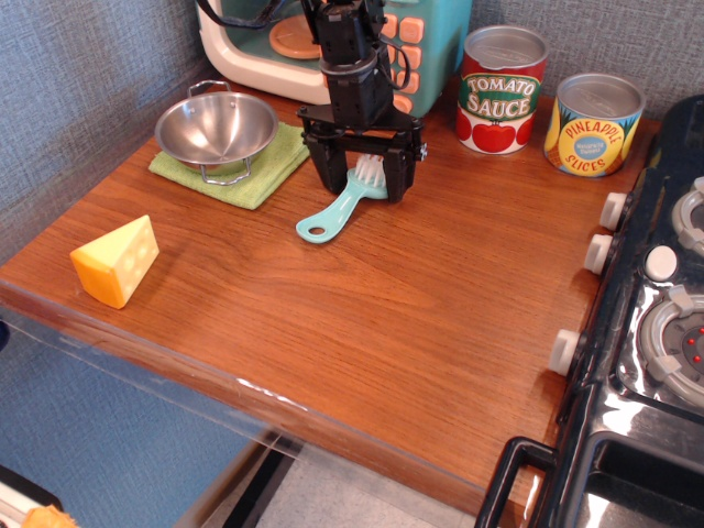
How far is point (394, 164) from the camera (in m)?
0.48
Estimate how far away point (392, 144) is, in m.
0.49
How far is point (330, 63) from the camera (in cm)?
45.1
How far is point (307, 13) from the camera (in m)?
0.43
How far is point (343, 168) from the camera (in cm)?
54.3
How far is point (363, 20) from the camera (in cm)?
43.8
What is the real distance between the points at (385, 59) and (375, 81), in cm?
2.0
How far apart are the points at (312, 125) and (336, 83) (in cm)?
5.4
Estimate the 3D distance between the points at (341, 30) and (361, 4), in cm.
2.2
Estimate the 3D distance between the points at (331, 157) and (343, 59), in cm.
9.4
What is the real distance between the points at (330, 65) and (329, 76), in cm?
0.8
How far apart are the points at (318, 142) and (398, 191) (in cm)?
7.1
